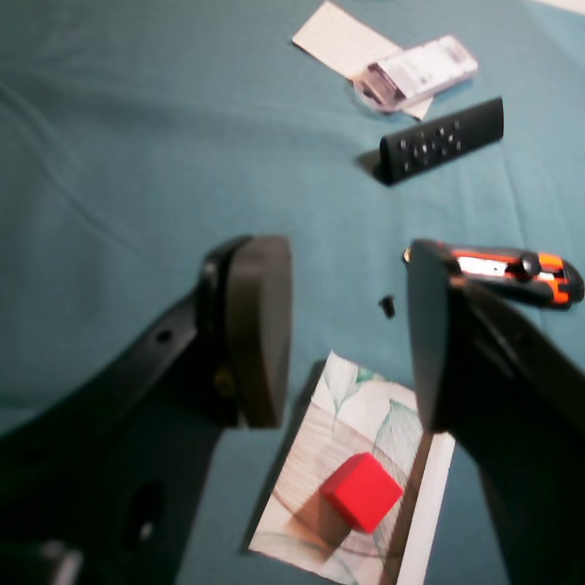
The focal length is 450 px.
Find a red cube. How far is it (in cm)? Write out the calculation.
Location: (361, 490)
Edges: (340, 514), (385, 470)
Size in the image = sqrt((385 - 340)**2 + (514 - 470)**2) = 63 px
Physical size ~ 3.3 cm
Distance from the camera = focal length * physical size / size in the image = 450 * 3.3 / 63 = 23.6 cm
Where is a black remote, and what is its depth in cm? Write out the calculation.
Location: (432, 143)
Edges: (436, 119), (449, 159)
Size in the image = sqrt((449 - 436)**2 + (159 - 119)**2) = 42 px
Physical size ~ 3.6 cm
Distance from the camera = focal length * physical size / size in the image = 450 * 3.6 / 42 = 38.6 cm
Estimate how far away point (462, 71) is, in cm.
43.7
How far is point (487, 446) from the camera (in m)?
0.083
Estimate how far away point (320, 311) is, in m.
0.310
